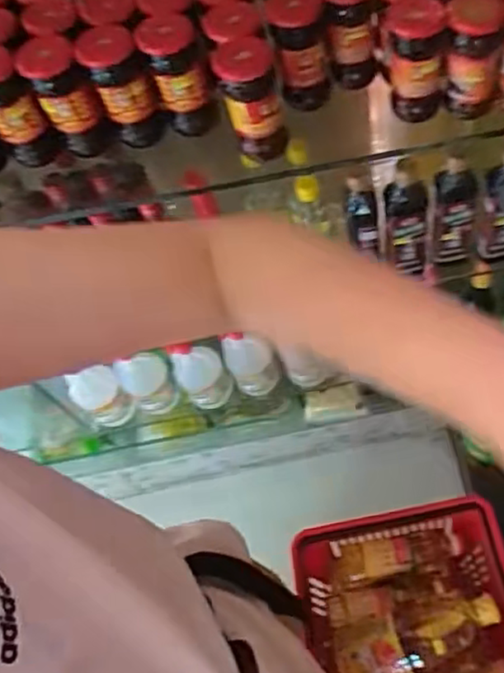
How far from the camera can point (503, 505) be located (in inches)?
55.36

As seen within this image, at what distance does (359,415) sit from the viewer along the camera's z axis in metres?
1.474

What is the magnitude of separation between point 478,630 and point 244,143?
771 mm

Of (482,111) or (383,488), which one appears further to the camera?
(383,488)

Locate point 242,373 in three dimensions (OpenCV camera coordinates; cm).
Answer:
(-0.9, 7.3, 132.3)

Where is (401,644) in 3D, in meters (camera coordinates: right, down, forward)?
(0.224, 0.450, 0.924)

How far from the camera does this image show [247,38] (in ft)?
2.389

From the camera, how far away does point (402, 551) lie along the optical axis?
1.036 metres

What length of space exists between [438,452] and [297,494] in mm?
415

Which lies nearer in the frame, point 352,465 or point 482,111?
point 482,111

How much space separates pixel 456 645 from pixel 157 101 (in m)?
0.862

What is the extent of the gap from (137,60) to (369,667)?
0.870m

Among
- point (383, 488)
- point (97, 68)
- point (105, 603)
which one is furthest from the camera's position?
point (383, 488)

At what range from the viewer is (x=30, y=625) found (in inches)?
11.60

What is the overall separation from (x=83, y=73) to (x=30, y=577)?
2.032 feet

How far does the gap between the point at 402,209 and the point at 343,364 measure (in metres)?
0.629

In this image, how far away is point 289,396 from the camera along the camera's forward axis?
144.9 cm

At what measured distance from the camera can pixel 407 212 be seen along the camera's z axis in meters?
0.917

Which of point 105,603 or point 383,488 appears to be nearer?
point 105,603

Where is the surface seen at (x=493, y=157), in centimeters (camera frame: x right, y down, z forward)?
(34.6, -25.6, 86.2)

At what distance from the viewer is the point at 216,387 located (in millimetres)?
1355

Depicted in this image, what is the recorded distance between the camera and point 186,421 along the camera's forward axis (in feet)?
5.009

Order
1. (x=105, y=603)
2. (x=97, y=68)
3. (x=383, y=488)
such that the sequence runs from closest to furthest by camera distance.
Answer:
(x=105, y=603), (x=97, y=68), (x=383, y=488)
